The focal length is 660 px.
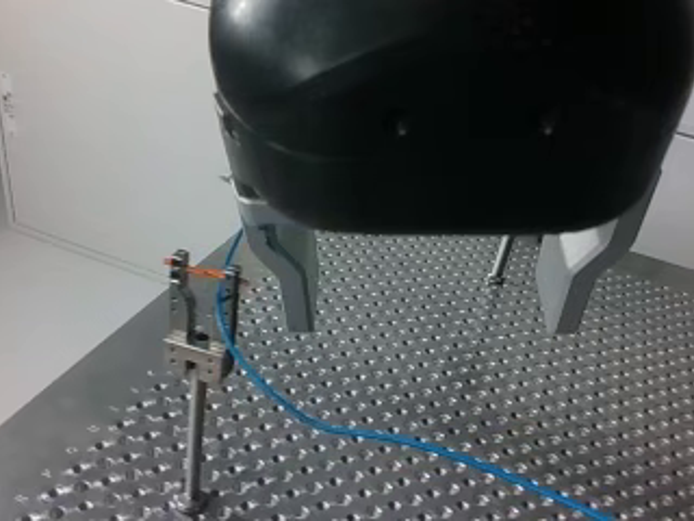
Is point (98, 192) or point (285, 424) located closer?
point (285, 424)

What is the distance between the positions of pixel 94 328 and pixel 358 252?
1.097m

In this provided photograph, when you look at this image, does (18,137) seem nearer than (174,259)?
No

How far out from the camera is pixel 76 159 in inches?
64.84

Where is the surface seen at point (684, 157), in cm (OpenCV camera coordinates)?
(57.4, -17.6, 110.6)

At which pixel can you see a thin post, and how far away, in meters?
(198,424), 0.354 meters

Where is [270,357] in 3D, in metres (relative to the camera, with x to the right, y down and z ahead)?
(-0.059, 0.074, 0.509)

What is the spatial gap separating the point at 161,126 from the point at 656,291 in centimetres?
115.4

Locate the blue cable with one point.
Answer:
(341, 430)

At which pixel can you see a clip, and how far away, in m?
[200,357], 0.319 m

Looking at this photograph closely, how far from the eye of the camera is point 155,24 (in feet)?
4.559

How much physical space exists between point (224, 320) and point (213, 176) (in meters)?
1.259

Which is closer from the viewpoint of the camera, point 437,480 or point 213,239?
point 437,480

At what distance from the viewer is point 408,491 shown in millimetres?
418

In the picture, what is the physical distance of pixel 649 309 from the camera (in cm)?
65.6

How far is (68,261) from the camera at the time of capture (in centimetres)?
176.9

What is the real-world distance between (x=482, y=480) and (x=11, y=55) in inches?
60.96

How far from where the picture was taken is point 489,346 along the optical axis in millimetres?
561

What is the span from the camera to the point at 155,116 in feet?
4.925

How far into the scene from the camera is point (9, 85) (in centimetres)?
161.5
